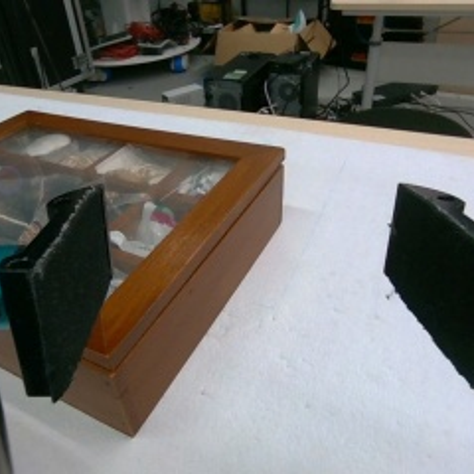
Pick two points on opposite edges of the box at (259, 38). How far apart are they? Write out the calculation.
Physical span ≈ 67.5 cm
Edges: (218, 42), (328, 33)
Apparent span = √((328 - 218)² + (42 - 33)²) = 110 px
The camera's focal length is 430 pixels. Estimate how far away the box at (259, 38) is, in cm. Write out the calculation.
Depth = focal length · physical span / apparent span = 430 · 67.5 / 110 = 263.9 cm
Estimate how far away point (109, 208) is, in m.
0.273
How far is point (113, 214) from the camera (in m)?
0.268
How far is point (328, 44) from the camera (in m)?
2.469
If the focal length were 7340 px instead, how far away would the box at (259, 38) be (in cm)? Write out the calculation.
Depth = focal length · physical span / apparent span = 7340 · 67.5 / 110 = 4504.1 cm
